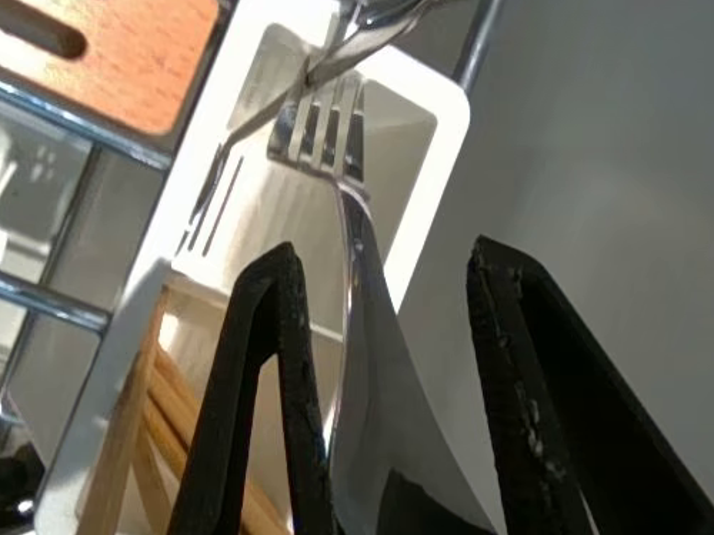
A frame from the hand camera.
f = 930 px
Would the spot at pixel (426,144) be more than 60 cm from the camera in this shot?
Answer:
No
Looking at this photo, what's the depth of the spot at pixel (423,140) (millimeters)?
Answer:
It's 271 mm away.
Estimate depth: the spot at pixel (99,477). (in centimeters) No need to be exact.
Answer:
Close to 23 cm.
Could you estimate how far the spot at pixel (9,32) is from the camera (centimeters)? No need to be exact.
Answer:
About 23 cm.
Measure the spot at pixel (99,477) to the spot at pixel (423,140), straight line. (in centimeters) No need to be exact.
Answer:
Roughly 13 cm.
